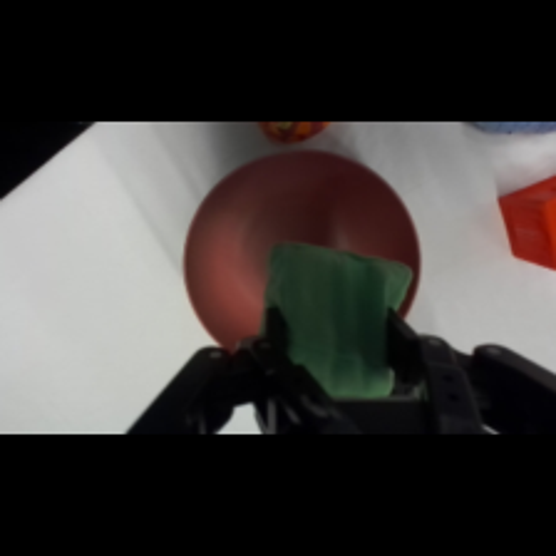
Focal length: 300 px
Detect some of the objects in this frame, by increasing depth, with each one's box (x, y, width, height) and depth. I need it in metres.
1. red box: [499, 176, 57, 95]; 0.225 m
2. red bowl: [184, 151, 235, 199]; 0.264 m

